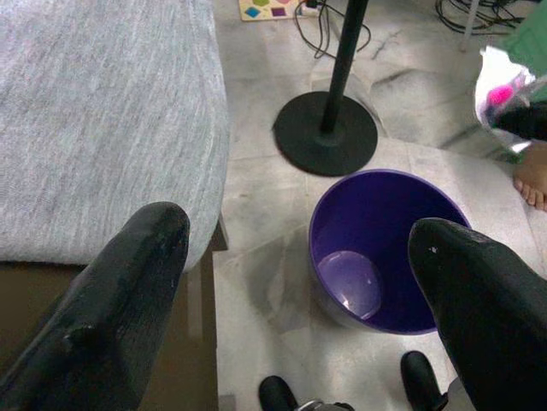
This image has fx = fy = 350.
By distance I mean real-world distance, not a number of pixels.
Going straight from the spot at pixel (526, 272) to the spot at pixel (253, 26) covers 1.185 m.
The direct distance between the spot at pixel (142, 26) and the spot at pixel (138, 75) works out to 0.028 m.
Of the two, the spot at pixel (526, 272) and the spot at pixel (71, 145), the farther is the spot at pixel (71, 145).
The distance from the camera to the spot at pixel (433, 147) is 0.951 m.
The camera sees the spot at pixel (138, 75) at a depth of 0.157 m.
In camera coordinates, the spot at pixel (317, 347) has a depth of 0.730 m.
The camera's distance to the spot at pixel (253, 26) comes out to 1.095 m.
